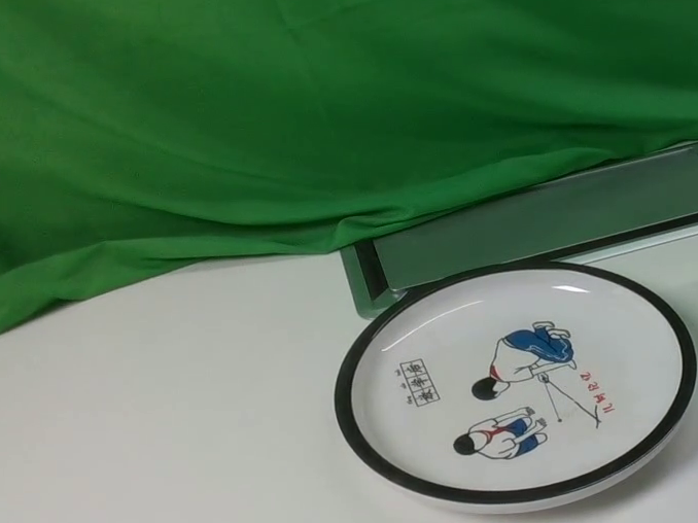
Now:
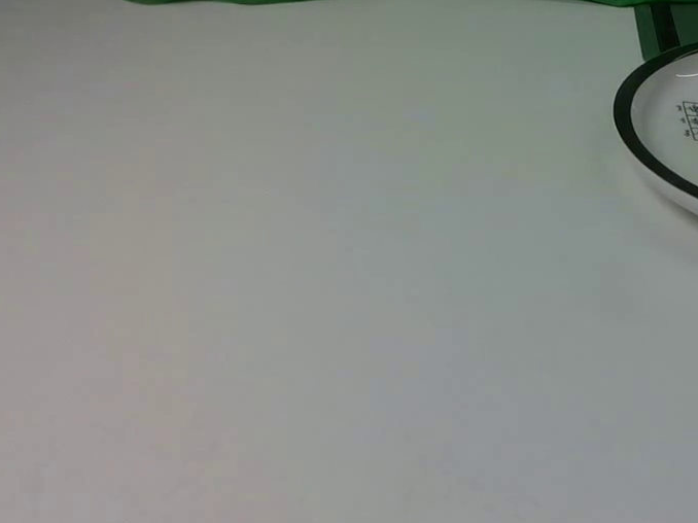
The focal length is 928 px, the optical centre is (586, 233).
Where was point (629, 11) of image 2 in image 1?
[336, 256]
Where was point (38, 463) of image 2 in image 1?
out of view
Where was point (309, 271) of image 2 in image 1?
out of view
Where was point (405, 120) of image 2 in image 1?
[136, 461]
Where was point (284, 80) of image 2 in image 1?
[1, 446]
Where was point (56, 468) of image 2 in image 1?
out of view
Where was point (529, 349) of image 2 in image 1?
out of view
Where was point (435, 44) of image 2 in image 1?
[151, 352]
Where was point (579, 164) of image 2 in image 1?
[316, 463]
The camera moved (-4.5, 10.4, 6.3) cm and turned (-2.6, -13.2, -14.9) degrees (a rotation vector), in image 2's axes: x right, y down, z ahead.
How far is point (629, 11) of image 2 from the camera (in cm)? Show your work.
In image 1: (336, 256)
Lens distortion: small
With the camera's turn undone = (336, 256) rotated by (2.6, 13.2, 14.9) degrees = (561, 178)
Disparity in y = 178 - 11 = 167 px
Pixels from centre = 178 - 233 = -55 px
Depth = (focal length * move down - pixels from centre * move ahead) / disparity = (928 * 10.4 - (-55) * 6.3) / 167 = (9651.2 - (-346.5)) / 167 = 9997.7 / 167 = 59.9 cm
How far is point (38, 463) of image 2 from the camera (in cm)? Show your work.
In image 1: out of view, so can't triangulate
Depth ~ 28.6 cm
